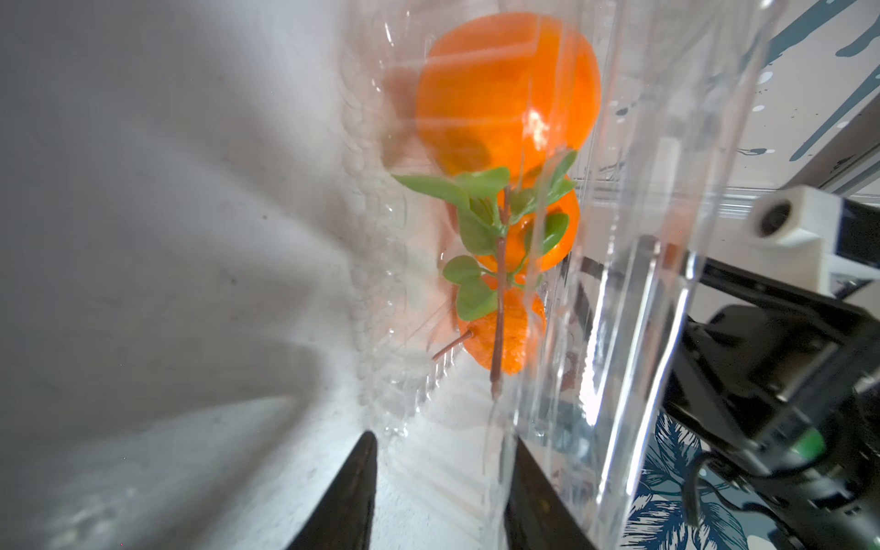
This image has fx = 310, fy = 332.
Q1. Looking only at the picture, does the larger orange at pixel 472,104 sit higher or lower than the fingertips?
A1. higher

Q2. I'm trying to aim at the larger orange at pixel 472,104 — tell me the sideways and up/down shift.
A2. 0.9 centimetres to the right, 8.7 centimetres up

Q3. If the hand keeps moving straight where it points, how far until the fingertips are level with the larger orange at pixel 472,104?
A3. ~2.8 centimetres

